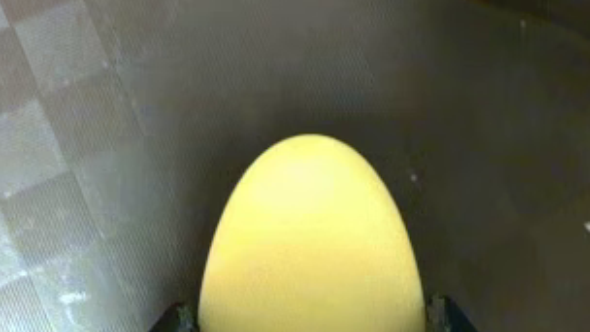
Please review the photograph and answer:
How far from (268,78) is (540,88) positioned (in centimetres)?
4.5

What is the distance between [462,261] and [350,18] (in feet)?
0.144

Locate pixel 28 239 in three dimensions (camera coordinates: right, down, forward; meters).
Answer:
(-0.043, 0.012, 0.102)

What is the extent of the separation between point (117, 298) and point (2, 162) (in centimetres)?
2.9

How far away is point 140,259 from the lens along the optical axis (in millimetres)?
102

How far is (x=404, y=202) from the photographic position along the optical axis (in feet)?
0.341

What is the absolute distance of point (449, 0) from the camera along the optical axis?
10.3 cm

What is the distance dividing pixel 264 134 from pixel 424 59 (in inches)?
1.14

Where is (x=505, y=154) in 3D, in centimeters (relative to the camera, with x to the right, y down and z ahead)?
(3.5, -0.2, 10.4)

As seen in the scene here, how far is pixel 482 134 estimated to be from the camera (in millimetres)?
104

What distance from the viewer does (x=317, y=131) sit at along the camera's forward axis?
0.338ft

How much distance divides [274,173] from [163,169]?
20 millimetres

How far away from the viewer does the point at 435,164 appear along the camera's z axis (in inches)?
4.08

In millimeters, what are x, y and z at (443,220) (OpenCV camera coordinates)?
(24, 9, 104)

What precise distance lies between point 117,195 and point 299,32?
4.0 centimetres

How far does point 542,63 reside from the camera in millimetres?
104

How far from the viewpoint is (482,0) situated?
103mm

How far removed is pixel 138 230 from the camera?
0.336 ft
